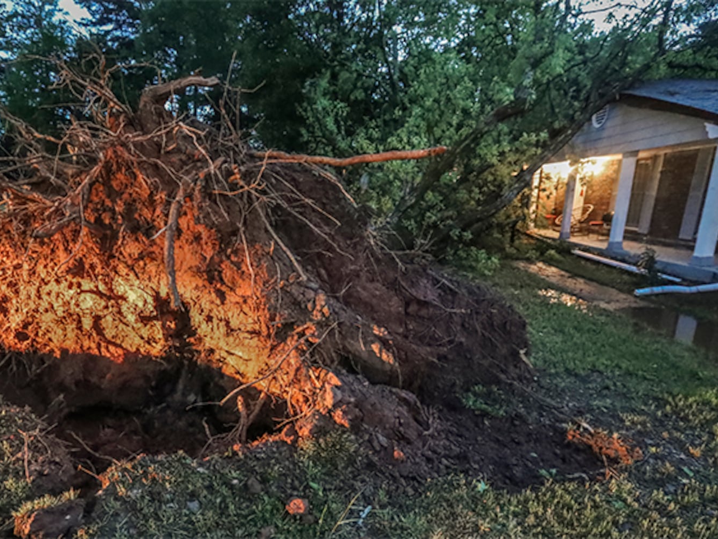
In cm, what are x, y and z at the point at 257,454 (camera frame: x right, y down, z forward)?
(-60, 107, 243)

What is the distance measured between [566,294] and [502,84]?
154 inches

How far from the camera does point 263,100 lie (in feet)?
31.2

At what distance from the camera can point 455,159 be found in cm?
825

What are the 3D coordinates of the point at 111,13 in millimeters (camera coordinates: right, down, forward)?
(-14287, -14782, 23294)

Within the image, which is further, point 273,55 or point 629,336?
point 273,55

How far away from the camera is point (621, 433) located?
3582 mm

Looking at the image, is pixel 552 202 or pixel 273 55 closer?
pixel 273 55

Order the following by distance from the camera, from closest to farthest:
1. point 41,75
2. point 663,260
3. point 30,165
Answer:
point 30,165 → point 663,260 → point 41,75

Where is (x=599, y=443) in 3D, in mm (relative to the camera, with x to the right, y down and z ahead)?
(1742, 1270, 3287)

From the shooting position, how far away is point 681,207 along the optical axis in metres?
12.5

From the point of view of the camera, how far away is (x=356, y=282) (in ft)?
12.7

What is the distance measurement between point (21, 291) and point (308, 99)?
6865mm

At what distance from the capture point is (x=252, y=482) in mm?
2245

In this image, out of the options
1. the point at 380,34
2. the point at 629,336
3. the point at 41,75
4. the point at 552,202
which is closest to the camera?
the point at 629,336

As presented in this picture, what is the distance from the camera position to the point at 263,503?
217cm

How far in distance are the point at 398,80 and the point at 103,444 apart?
809 cm

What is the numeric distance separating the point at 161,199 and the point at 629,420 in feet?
14.0

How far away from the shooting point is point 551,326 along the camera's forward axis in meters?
6.15

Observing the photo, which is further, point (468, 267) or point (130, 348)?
point (468, 267)

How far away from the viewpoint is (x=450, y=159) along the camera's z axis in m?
8.01

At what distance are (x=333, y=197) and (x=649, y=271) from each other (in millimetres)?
8066

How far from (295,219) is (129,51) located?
71.0ft
